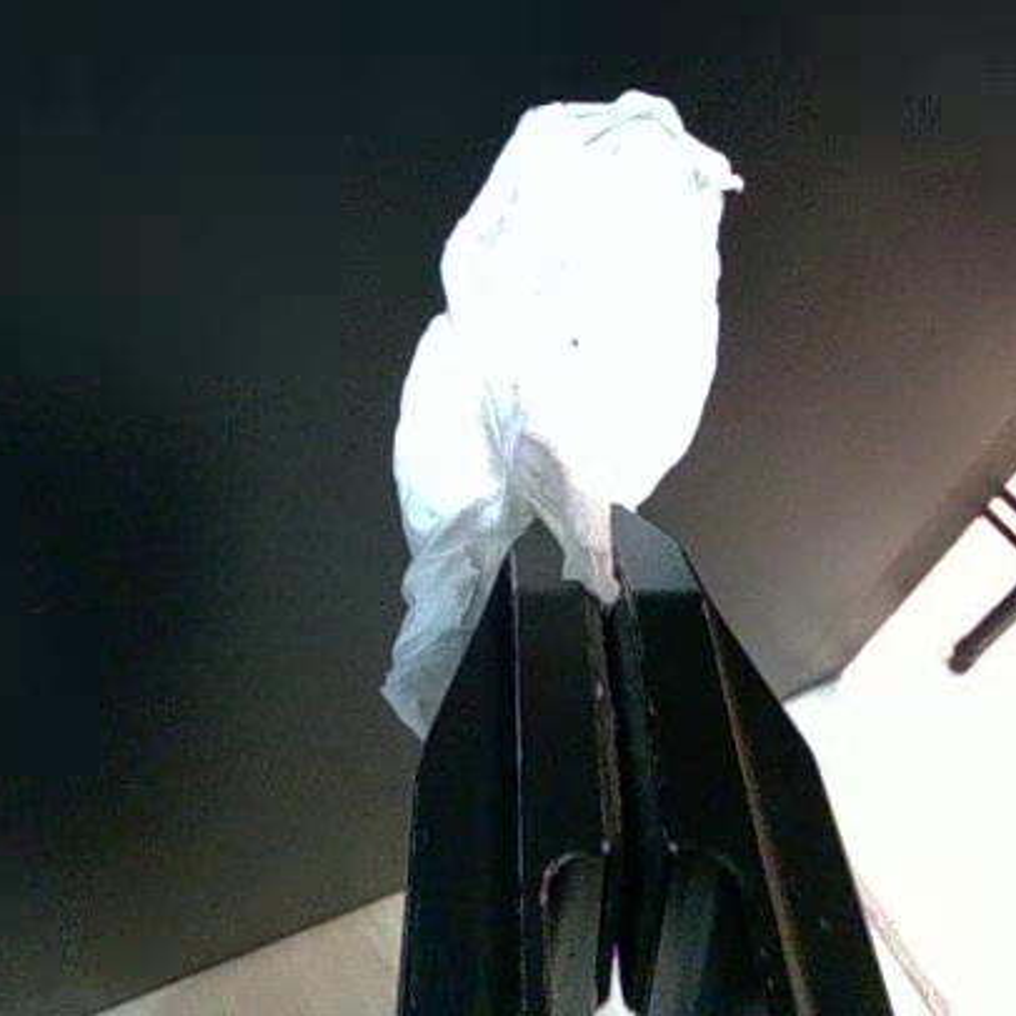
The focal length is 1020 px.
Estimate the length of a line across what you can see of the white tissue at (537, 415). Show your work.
Real size ≈ 3.4 cm
Endpoints: (409, 378), (678, 457)
Size in pixels = sqrt((678 - 409)^2 + (457 - 378)^2) = 280 px
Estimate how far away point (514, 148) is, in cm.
12.7
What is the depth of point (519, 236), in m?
0.118
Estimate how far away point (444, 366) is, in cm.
12.1
